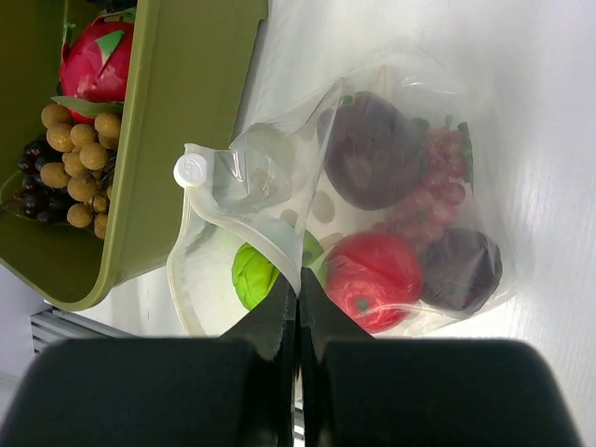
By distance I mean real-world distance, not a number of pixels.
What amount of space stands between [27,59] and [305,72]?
32.4 centimetres

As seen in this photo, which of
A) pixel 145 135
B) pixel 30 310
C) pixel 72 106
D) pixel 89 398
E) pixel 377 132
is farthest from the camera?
pixel 30 310

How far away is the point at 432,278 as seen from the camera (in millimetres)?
273

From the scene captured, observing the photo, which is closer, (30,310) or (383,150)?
(383,150)

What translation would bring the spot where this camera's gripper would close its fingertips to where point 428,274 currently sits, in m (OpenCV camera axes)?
(0.097, 0.016, 0.124)

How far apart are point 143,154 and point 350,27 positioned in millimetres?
220

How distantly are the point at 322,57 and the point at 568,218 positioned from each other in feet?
0.85

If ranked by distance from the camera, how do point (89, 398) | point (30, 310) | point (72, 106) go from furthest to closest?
1. point (30, 310)
2. point (72, 106)
3. point (89, 398)

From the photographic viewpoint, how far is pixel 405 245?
10.84 inches

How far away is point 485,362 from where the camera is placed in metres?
0.03

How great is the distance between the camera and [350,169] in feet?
0.94

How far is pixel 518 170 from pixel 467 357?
31.6 cm

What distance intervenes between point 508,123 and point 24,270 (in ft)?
1.55

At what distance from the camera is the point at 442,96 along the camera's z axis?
31.0 centimetres

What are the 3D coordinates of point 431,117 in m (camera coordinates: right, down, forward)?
(0.112, -0.094, 0.312)

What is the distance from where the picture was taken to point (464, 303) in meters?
0.28

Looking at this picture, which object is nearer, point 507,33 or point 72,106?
point 507,33

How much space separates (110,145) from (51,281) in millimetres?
148

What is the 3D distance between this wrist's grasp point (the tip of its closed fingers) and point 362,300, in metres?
0.11

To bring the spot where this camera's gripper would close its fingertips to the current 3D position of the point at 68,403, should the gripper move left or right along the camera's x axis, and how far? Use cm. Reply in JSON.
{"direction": "left", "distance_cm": 1.8}

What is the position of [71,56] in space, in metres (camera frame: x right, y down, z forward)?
(-0.229, -0.170, 0.358)

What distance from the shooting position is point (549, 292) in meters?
0.30

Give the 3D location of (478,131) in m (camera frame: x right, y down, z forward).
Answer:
(0.148, -0.080, 0.304)

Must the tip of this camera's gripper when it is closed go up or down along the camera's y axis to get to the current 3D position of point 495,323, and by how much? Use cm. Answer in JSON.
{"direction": "down", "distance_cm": 6.7}

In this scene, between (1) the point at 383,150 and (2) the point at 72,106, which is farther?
(2) the point at 72,106

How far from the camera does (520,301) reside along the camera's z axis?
0.31 metres

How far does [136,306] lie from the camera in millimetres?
549
